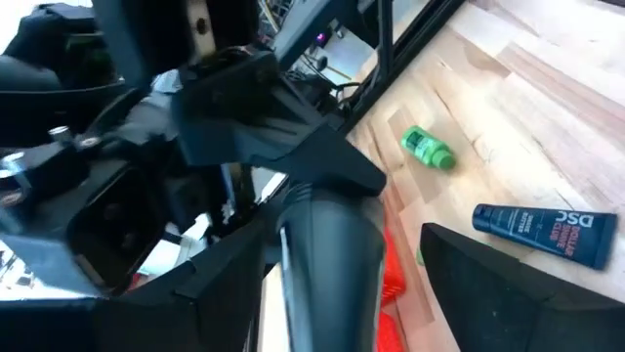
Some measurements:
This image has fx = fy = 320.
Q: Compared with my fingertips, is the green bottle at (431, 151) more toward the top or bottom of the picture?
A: top
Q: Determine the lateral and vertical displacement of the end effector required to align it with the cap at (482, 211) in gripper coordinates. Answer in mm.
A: right: 156 millimetres / down: 82 millimetres
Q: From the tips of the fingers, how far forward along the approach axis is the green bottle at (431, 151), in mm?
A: about 302 millimetres
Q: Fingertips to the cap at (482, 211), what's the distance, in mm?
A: about 257 millimetres
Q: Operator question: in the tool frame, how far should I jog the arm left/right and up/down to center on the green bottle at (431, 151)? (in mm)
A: right: 139 millimetres / down: 50 millimetres
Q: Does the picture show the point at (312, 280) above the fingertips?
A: no
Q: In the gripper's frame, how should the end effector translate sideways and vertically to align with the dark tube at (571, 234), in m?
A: right: 0.199 metres / down: 0.074 metres
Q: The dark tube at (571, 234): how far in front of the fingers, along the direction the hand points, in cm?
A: about 12.9 centimetres
